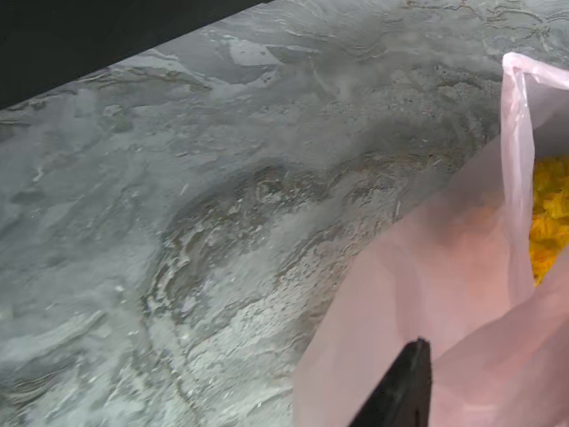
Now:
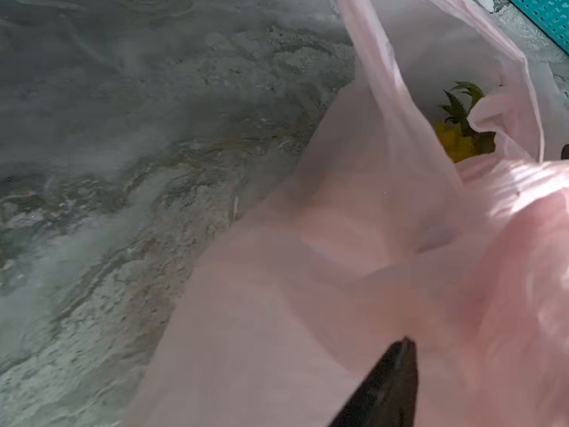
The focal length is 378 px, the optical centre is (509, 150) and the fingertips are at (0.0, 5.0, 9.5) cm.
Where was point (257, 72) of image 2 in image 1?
[424, 101]
